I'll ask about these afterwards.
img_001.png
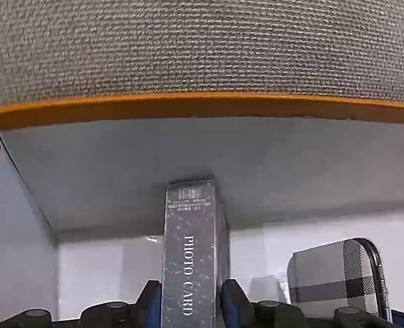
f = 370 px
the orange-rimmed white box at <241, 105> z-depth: 127 mm.
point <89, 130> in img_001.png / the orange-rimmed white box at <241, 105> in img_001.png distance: 55 mm.
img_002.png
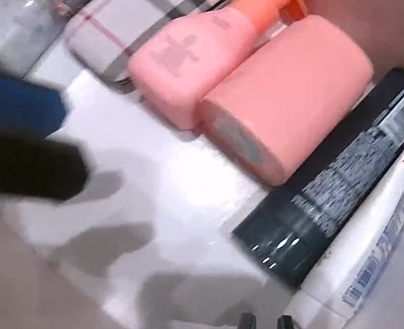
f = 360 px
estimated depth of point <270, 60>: 167 mm.
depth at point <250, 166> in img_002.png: 199 mm.
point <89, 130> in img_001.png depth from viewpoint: 123 mm.
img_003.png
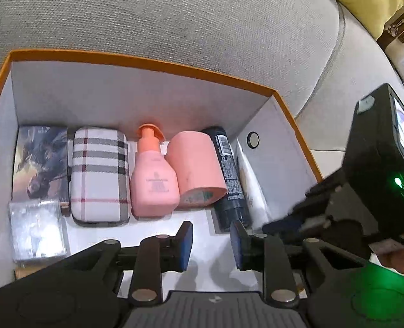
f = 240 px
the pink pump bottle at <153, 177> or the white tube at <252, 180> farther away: The white tube.
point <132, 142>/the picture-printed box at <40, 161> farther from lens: Point <132, 142>.
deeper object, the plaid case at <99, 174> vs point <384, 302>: The plaid case at <99, 174>.
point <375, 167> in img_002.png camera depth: 169 mm.
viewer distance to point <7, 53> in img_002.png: 193 mm.
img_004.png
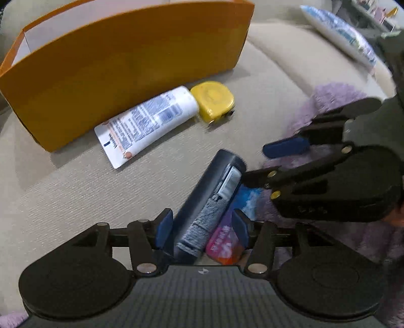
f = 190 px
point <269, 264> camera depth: 60 mm.
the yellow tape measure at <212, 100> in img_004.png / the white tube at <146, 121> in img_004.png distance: 77 mm.
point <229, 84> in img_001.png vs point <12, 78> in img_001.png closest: Point <12, 78> in img_001.png.
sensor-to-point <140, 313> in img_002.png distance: 196 mm.
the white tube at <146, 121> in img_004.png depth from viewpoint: 168 mm.
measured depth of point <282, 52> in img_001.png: 156 mm.
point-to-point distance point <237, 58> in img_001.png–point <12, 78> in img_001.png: 96 mm.
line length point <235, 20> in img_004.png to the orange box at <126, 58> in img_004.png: 128 mm.
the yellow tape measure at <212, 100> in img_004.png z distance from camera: 199 mm.
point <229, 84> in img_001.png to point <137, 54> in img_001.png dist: 44 mm.
